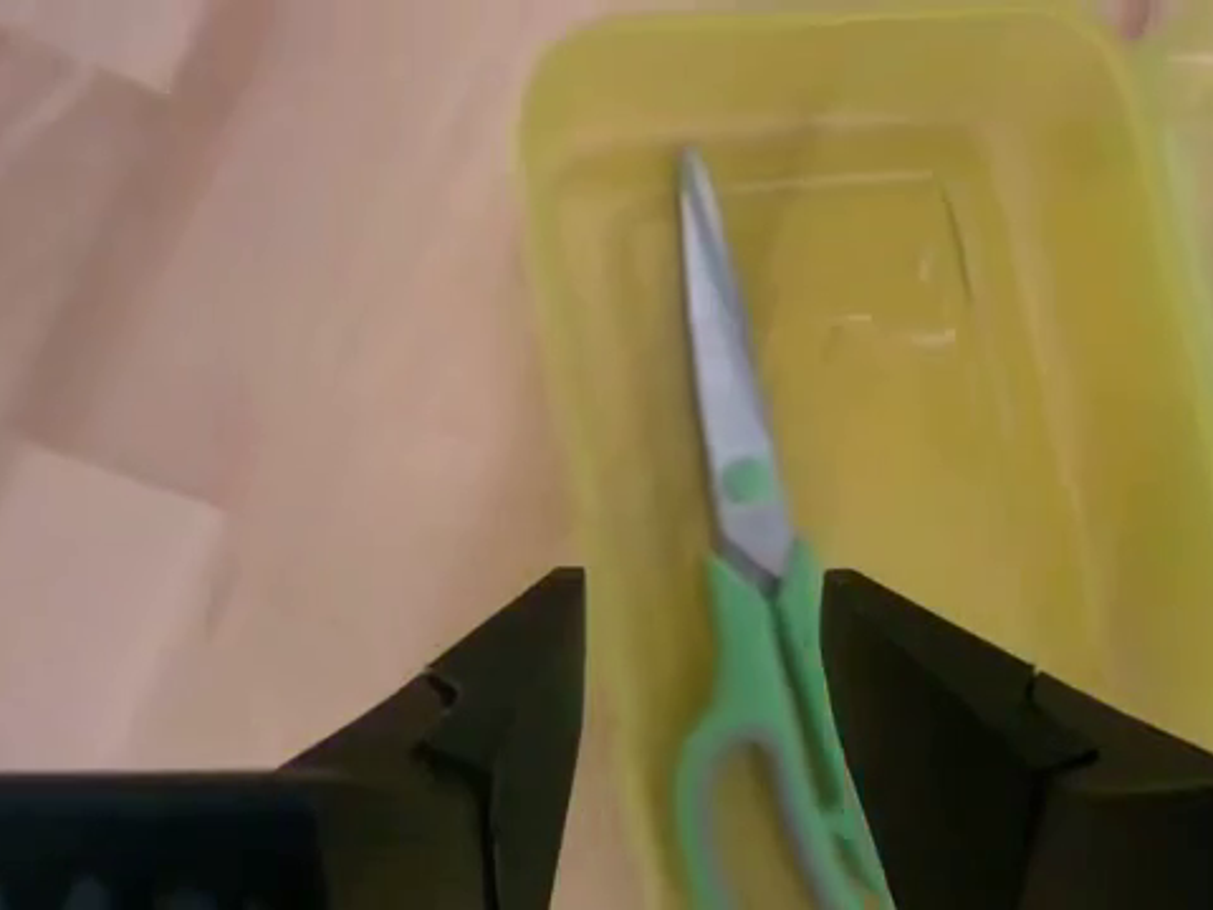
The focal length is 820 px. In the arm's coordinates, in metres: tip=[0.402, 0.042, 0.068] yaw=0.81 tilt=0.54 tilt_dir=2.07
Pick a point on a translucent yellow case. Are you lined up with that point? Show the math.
Translucent yellow case: at (1019, 380)
Where the gripper would land: (625, 592)
Offset right in the image ≈ 0.099 m
Offset up in the image ≈ 0.053 m
Image right, in the arm's axes = (cos(yaw), sin(yaw)) = (cos(0.81), sin(0.81)) = (0.689, 0.724)
Image up, in the arm's axes = (-sin(yaw), cos(yaw)) = (-0.724, 0.689)
Move = offset right × image right + offset up × image up = 0.099 × (0.689, 0.724) + 0.053 × (-0.724, 0.689) = (0.030, 0.108) m
Target = tip + move = (0.402, 0.042) + (0.030, 0.108) = (0.432, 0.150) m
Distance to move = √(0.030² + 0.108²) = 0.112 m
Lined up (within 0.02 m)? 0.112 ≥ 0.02, so no
